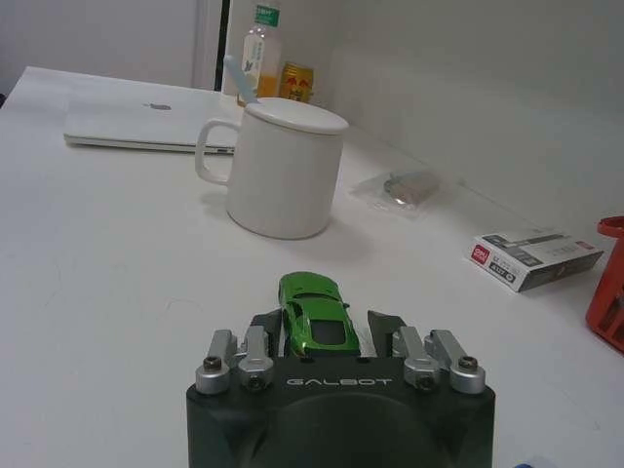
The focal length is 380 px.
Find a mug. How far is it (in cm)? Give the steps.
Location: (288, 171)
Edges: (196, 152), (337, 180)
Apparent size = √((337 - 196)² + (180 - 152)²) = 144 px
Actual size ≈ 11.8 cm
Depth = focal length · actual size / apparent size = 380 · 11.8 / 144 = 31.1 cm
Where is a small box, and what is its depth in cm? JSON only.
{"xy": [532, 258], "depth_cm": 32.7}
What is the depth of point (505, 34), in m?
0.495
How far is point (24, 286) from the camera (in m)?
0.209
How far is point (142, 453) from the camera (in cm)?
14.6
